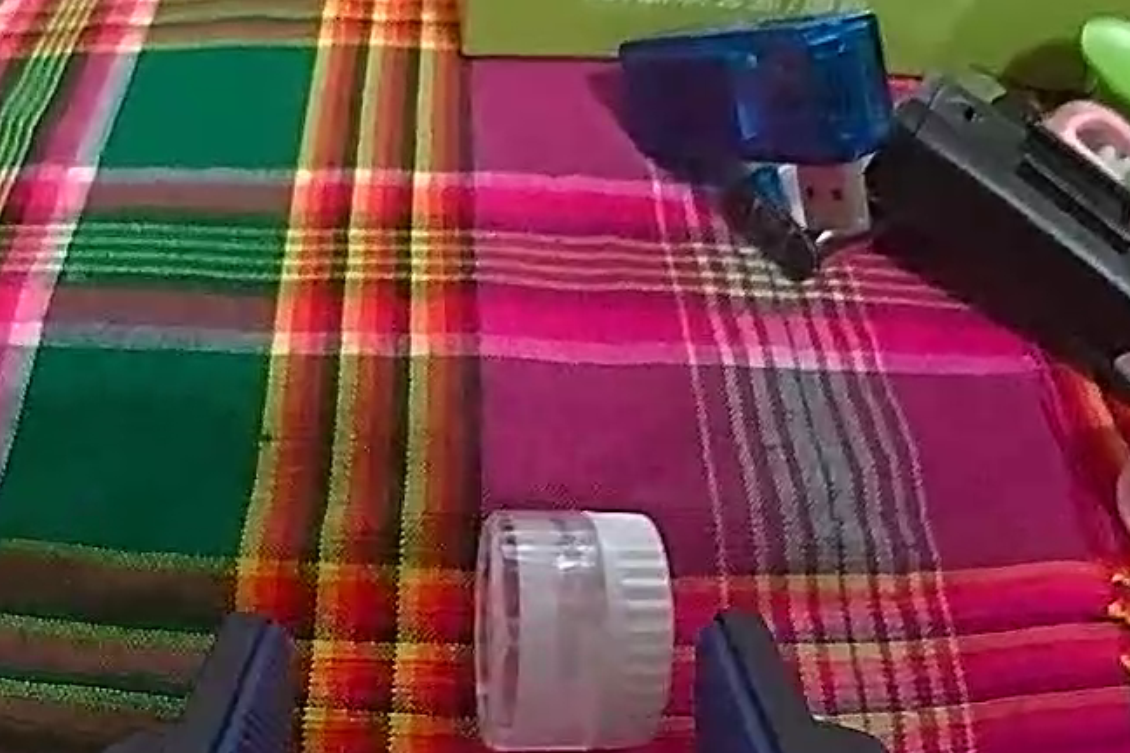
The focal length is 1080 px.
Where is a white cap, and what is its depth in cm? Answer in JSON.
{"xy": [572, 652], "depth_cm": 10.6}
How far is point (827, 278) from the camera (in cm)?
17.5
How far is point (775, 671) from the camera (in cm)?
10.1
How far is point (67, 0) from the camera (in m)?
0.215
